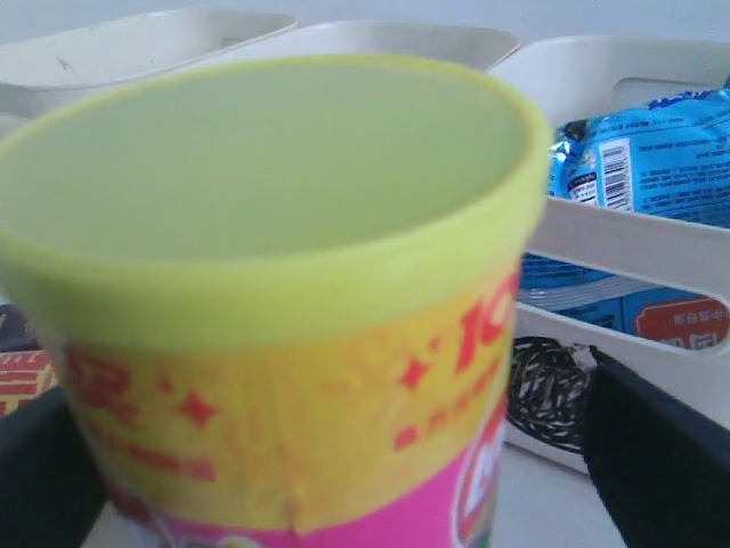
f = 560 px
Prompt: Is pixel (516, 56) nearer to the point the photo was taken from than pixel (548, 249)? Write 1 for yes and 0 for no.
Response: 0

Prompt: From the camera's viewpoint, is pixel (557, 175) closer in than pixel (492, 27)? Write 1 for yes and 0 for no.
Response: 1

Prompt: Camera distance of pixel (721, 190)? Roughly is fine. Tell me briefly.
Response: 24 centimetres, roughly.

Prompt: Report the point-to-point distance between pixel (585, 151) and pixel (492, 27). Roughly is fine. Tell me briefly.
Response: 23 centimetres

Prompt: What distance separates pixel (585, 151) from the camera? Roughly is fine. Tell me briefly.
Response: That's 23 centimetres.

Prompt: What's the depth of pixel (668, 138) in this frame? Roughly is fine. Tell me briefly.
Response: Looks like 23 centimetres.

